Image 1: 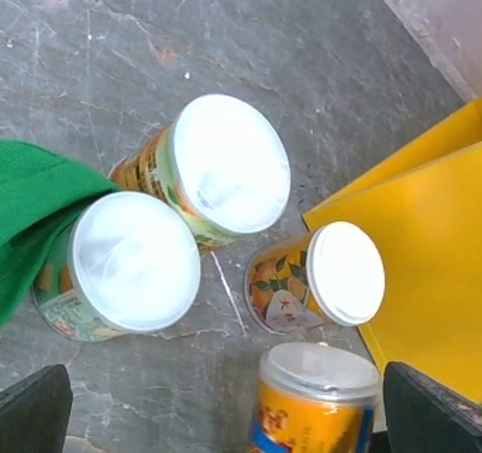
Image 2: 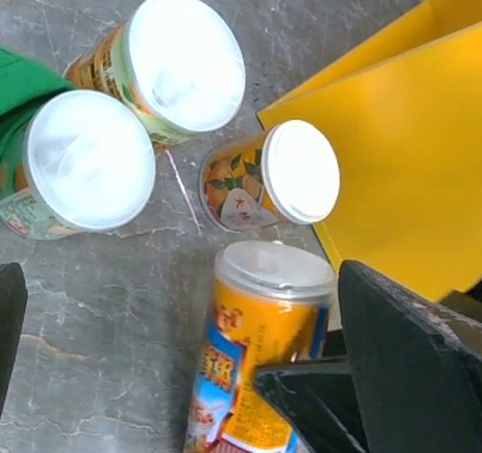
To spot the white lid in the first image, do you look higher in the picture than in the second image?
No
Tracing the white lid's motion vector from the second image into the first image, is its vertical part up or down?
Down
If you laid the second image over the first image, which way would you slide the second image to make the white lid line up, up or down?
Down
